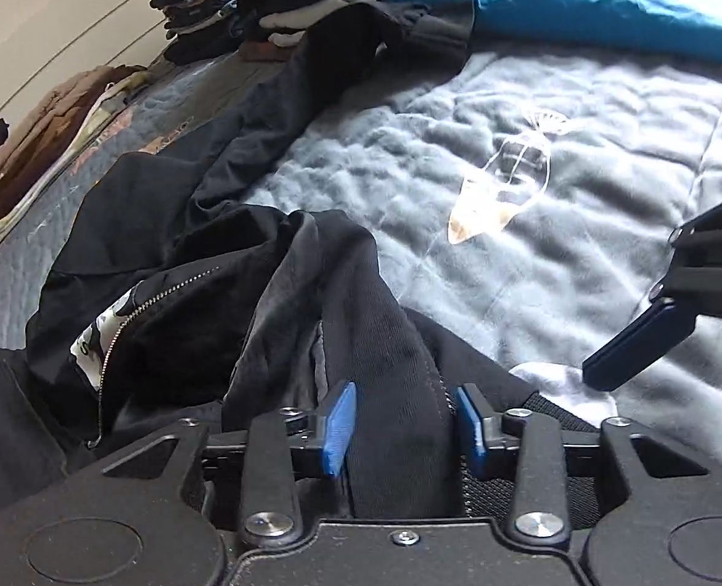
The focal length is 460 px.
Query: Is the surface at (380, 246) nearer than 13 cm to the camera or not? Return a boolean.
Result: False
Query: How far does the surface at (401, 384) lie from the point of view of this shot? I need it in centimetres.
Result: 14.4 cm
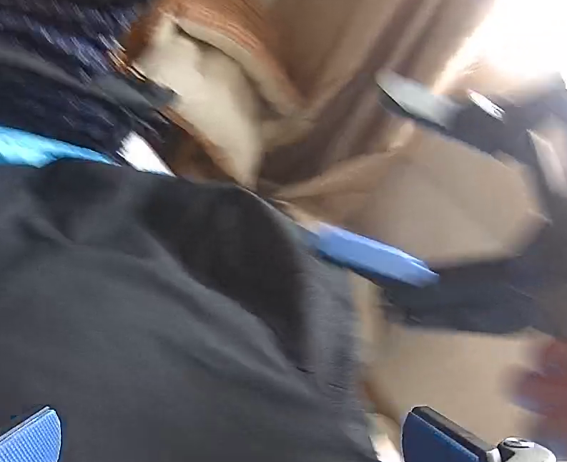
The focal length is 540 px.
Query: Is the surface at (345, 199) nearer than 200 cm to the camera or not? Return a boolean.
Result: True
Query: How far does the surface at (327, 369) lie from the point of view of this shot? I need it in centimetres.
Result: 26.1 cm
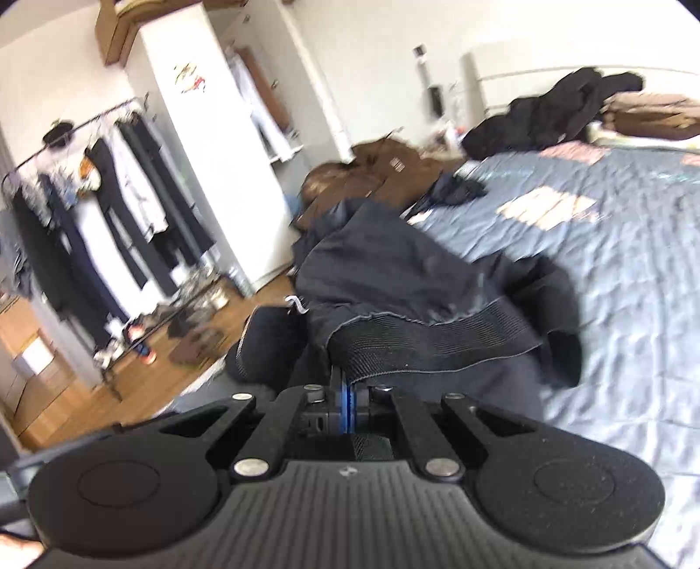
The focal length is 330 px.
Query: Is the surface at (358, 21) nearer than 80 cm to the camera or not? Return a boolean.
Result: False
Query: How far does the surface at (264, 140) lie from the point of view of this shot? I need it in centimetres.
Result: 179.5 cm
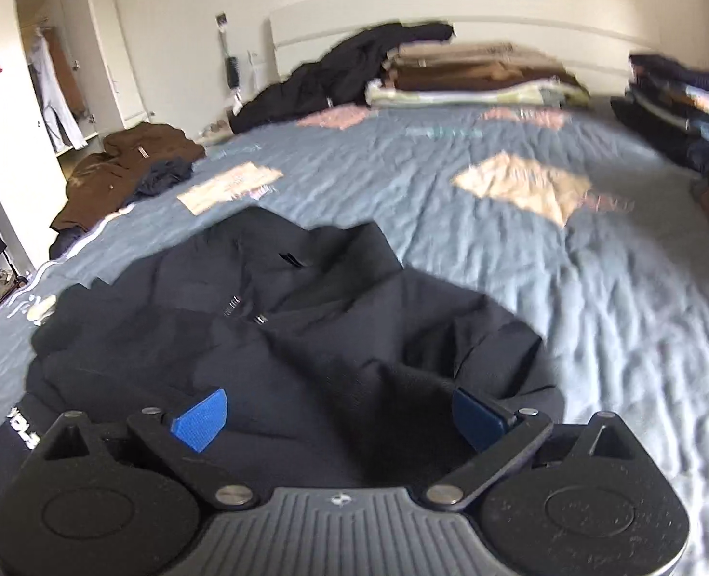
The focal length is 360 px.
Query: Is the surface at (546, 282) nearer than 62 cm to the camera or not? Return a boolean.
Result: True
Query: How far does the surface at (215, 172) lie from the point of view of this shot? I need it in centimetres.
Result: 73.7 cm
